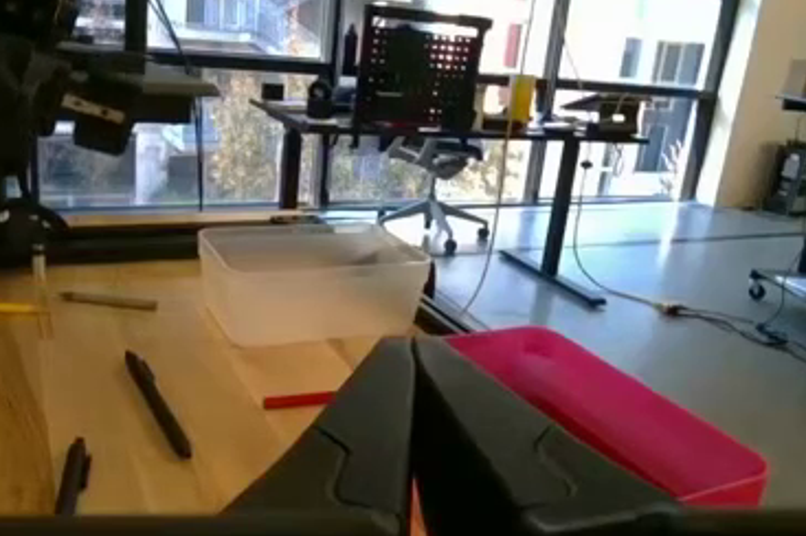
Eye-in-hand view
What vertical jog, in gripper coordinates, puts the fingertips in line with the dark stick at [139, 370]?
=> 207 mm down
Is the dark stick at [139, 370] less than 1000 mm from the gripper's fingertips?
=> Yes
